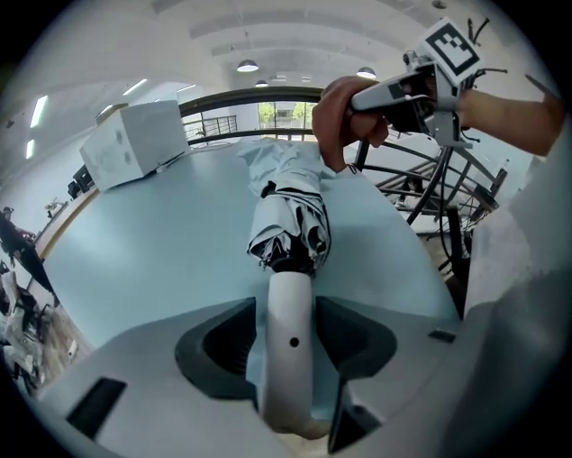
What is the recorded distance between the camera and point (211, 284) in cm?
11.8

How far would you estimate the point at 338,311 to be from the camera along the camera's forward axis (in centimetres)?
6.8

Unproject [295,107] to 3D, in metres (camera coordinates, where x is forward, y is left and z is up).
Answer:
(3.886, -0.352, 4.306)

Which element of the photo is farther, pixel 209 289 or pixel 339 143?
pixel 339 143

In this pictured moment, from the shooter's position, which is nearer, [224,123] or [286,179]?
[286,179]

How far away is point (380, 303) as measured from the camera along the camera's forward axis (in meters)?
0.105

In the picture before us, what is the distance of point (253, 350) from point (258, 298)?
1.79 inches

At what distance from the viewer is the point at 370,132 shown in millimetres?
167

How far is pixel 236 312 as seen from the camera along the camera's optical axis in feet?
0.230

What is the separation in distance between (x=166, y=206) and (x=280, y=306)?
0.918 ft

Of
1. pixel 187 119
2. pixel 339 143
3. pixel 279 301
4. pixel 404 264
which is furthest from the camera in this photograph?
pixel 187 119

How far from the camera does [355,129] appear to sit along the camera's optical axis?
6.85 inches

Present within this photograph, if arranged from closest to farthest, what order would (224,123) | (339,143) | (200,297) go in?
1. (200,297)
2. (339,143)
3. (224,123)

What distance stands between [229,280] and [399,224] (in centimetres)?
25.6

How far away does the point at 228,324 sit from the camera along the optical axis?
0.200 ft

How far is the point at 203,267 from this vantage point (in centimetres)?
13.0

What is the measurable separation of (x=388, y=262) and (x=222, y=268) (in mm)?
189

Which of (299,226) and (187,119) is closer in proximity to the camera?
(299,226)

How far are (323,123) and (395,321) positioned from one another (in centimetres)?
27.3

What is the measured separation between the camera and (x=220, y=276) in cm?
12.4

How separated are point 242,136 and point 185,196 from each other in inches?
25.26

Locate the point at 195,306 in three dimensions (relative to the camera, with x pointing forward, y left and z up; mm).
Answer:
(100, 82, -71)

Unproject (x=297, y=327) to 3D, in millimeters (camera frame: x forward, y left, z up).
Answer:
(74, -7, -62)
